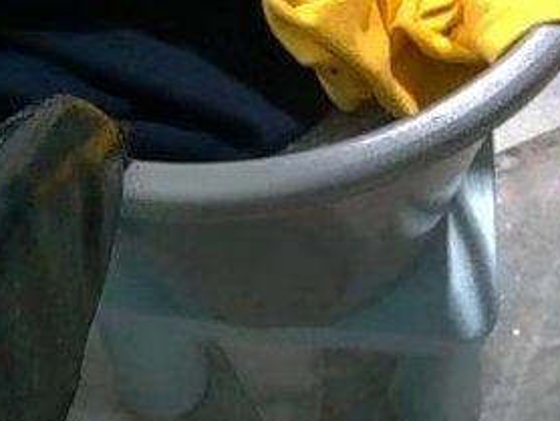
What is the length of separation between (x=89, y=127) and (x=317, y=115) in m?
0.23

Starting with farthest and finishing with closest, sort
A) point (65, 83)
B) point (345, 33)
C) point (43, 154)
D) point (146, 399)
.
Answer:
point (146, 399) > point (345, 33) > point (65, 83) > point (43, 154)

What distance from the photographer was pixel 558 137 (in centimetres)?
89.1

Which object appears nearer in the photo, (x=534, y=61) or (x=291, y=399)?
(x=534, y=61)

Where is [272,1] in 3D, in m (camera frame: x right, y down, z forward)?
(-0.003, -0.076, 0.291)

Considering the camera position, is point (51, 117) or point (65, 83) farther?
point (65, 83)

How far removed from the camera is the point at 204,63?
0.952 ft

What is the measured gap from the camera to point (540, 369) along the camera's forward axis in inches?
31.29

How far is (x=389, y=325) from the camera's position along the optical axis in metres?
0.56

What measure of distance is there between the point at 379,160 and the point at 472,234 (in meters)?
0.33

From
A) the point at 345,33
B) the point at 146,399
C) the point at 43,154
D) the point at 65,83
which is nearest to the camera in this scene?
the point at 43,154

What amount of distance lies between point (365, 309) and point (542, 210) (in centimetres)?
37.6

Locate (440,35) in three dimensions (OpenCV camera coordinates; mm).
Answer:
(68, -74, 337)

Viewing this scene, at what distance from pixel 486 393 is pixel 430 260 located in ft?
0.91

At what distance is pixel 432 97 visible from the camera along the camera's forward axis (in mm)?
335

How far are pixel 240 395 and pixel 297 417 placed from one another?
58 mm

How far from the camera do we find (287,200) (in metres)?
0.26

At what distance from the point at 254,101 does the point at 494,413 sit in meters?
0.58

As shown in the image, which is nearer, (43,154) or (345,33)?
(43,154)

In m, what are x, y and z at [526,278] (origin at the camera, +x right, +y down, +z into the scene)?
(0.251, 0.070, 0.831)

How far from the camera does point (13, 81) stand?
251 millimetres

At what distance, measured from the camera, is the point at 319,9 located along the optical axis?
29.5 cm

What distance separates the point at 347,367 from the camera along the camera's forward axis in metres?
0.81
